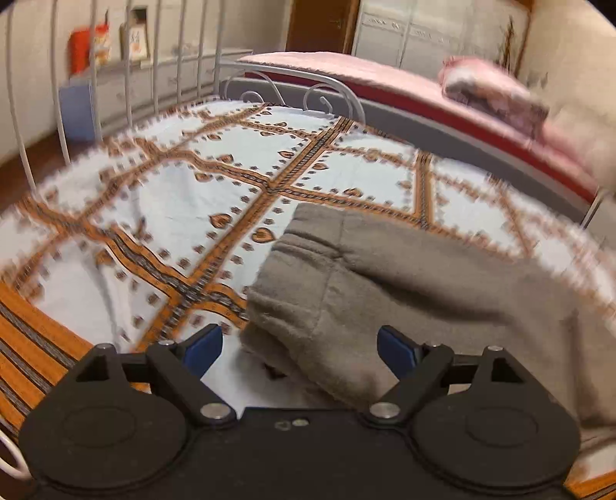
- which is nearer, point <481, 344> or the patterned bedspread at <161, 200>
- Point <481, 344>
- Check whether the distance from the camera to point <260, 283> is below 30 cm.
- Yes
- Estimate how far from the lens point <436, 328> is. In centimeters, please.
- 22 cm
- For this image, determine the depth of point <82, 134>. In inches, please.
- 49 in
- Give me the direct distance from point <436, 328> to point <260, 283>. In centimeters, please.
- 15 cm
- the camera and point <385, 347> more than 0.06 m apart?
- Yes
